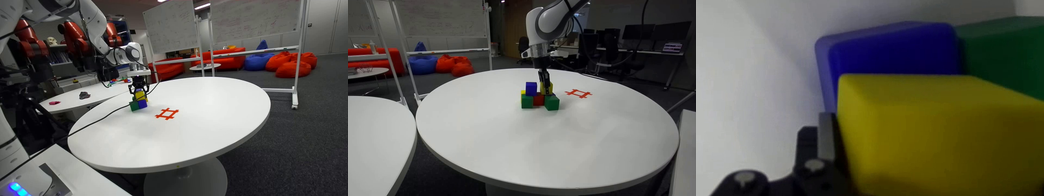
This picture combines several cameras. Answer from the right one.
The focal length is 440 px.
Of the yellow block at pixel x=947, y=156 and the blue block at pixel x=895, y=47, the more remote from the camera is the blue block.
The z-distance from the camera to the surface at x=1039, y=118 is 4.8 in.
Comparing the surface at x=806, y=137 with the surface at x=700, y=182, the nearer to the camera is the surface at x=806, y=137.
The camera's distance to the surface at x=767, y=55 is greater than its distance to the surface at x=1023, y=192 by 2.9 in.
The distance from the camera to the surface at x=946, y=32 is 6.5 in.
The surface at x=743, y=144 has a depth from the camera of 8.1 in.
